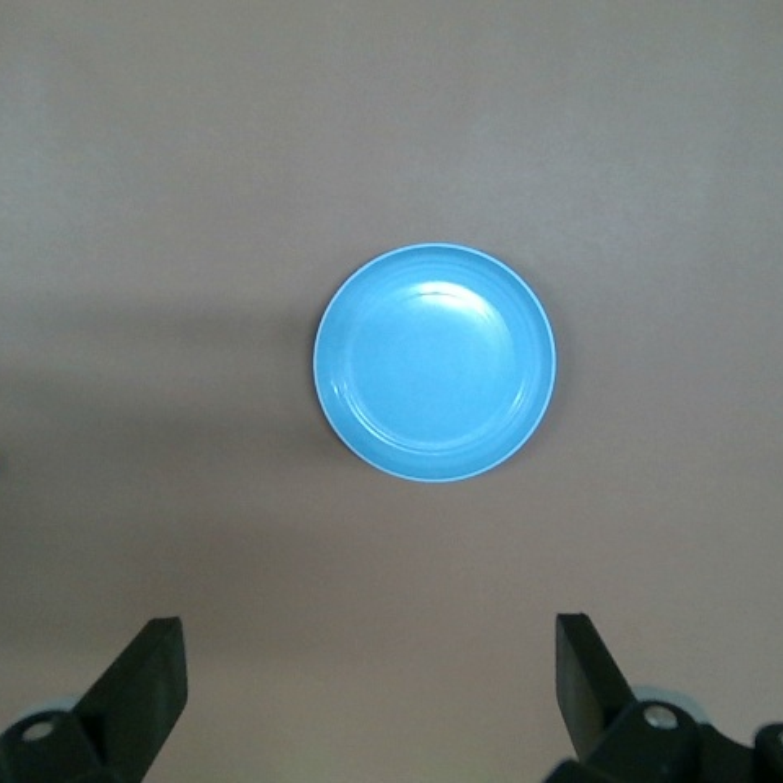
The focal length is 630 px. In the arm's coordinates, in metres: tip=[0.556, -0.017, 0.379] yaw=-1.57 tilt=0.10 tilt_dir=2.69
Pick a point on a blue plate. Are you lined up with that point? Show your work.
Blue plate: at (436, 362)
Spot straight below the gripper: (414, 374)
Gap right in the picture ~ 0.018 m
Gap up in the picture ~ 0.010 m
Picture right, in the arm's axes = (cos(yaw), sin(yaw)) = (cos(-1.57), sin(-1.57)) = (0.001, -1.000)
Picture up, in the arm's axes = (-sin(yaw), cos(yaw)) = (1.000, 0.001)
Move = gap right * picture right + gap up * picture up = 0.018 * (0.001, -1.000) + 0.010 * (1.000, 0.001) = (0.010, -0.018) m
Target = tip + move = (0.556, -0.017) + (0.010, -0.018) = (0.566, -0.035) m
Length of the move = sqrt(0.010**2 + (-0.018)**2) = 0.021 m
Lined up (within 0.02 m)? 0.021 >= 0.02, so no
